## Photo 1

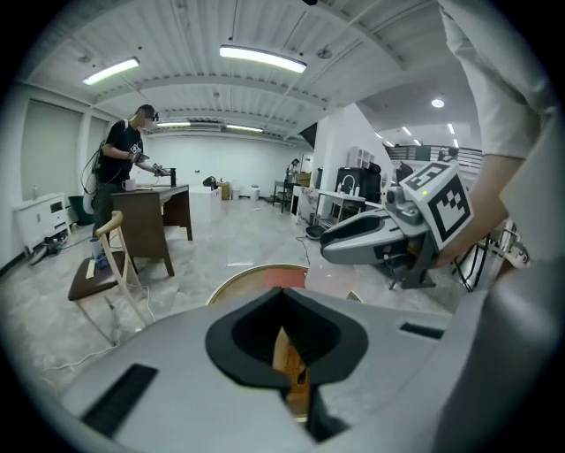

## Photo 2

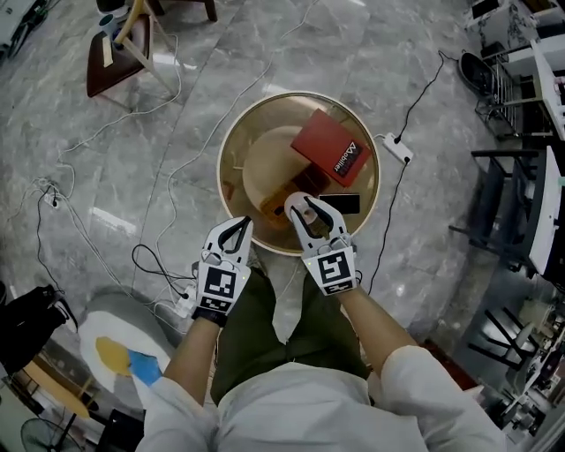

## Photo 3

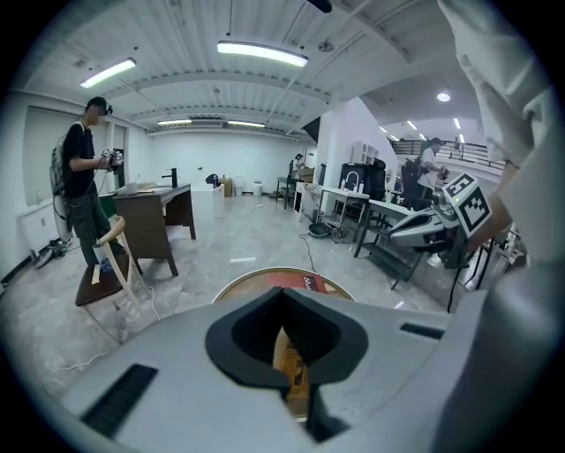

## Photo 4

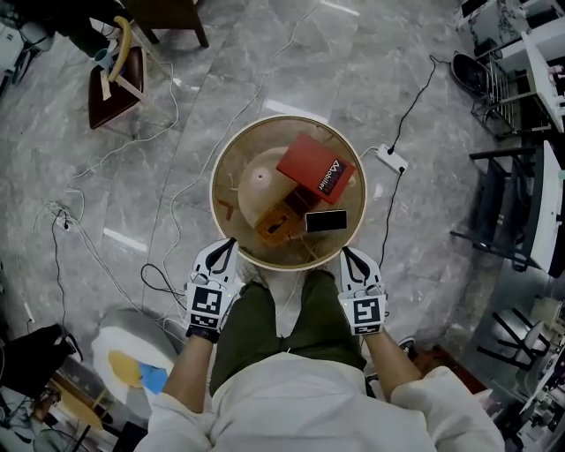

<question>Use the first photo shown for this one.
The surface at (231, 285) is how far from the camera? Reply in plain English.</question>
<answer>It's 0.51 m away.</answer>
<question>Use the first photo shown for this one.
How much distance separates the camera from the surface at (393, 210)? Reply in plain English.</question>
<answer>0.15 m.</answer>
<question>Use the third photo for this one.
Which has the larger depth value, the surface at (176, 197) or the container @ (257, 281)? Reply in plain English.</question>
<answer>I think the surface at (176, 197).</answer>
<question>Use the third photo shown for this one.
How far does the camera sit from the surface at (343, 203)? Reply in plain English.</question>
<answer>I'd estimate 2.71 m.</answer>
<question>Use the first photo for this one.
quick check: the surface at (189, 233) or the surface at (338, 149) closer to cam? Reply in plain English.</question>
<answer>That would be the surface at (189, 233).</answer>
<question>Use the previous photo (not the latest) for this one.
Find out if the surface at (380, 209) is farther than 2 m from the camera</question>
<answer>No</answer>
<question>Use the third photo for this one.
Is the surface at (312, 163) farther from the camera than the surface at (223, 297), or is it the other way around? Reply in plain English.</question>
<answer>The surface at (312, 163) is further away.</answer>
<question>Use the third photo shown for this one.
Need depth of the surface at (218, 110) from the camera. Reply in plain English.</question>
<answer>Maybe 3.21 m.</answer>
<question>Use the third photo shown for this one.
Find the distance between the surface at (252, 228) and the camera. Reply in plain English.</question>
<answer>Estimated at 2.37 m.</answer>
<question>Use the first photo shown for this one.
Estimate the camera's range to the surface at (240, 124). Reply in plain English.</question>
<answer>Its depth is about 4.31 m.</answer>
